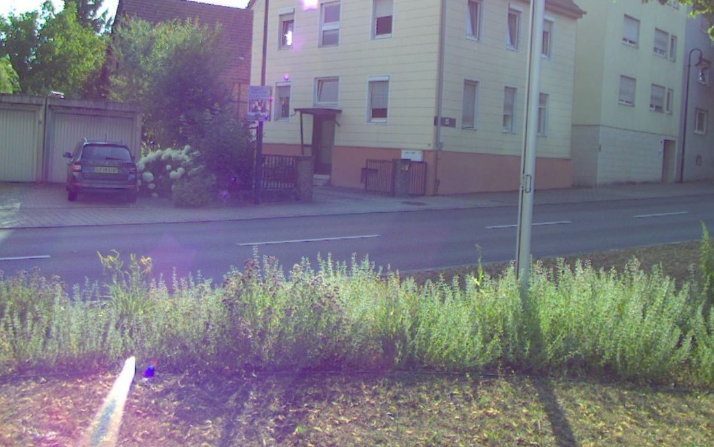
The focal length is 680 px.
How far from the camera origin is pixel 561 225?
570 inches

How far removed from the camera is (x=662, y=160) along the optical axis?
3926 centimetres

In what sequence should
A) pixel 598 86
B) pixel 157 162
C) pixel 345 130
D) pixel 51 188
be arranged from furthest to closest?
pixel 598 86
pixel 345 130
pixel 157 162
pixel 51 188

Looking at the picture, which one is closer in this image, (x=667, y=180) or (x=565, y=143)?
(x=565, y=143)

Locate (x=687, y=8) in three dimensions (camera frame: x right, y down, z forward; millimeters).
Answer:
(4173, -2672, 9284)

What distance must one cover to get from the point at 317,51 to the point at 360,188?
6.42 meters

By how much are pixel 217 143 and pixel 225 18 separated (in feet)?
80.4

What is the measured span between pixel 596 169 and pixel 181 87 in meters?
20.2

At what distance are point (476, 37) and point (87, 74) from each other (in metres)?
24.6

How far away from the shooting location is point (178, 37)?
1925cm

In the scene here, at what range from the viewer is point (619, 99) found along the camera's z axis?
33.3 metres

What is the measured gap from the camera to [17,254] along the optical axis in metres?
8.18

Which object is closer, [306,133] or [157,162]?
[157,162]

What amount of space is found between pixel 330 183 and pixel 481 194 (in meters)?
4.98

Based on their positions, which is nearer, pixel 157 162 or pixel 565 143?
pixel 157 162

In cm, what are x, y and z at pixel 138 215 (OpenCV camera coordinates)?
(-444, -12, 1328)

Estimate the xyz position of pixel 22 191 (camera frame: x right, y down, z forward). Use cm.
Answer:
(-809, -69, 1535)

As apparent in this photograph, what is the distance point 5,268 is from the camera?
7400 mm

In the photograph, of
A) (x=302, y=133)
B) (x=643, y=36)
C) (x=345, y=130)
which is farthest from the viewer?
(x=643, y=36)

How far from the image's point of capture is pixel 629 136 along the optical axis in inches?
1364

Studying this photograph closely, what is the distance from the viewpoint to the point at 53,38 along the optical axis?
35307 millimetres

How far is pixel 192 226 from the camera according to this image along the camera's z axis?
40.0 ft

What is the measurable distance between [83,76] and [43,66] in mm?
2546
